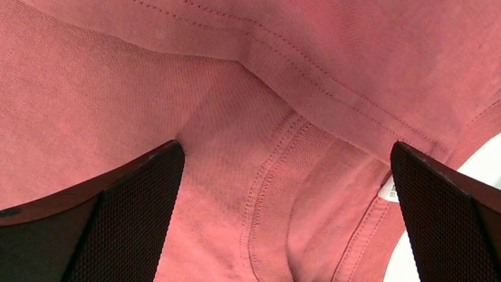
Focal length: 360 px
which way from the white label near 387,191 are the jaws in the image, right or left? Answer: left
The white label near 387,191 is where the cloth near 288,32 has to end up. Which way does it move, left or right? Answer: right
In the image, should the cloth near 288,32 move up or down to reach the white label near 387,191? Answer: down
